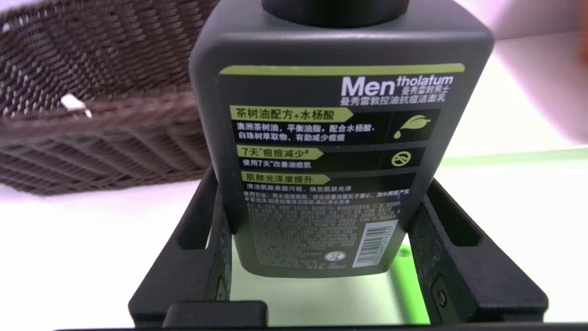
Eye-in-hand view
How far from the camera would you say pixel (481, 181) is? I need it in mm. Number only. Answer: 214
I'd like the distance from the camera to pixel (162, 67). I need it in mm. Number only. Answer: 326
pixel (296, 171) further from lens than pixel (62, 177)
(Y/N) Answer: N
How far from pixel (162, 67) is pixel (296, 171)? I need it in mm. Number only. Answer: 306
What is the distance between the camera and pixel (53, 191)? I need it in mm. Number only. Answer: 258
Need to know the nearer one: pixel (288, 218) or pixel (232, 110). Answer: pixel (232, 110)
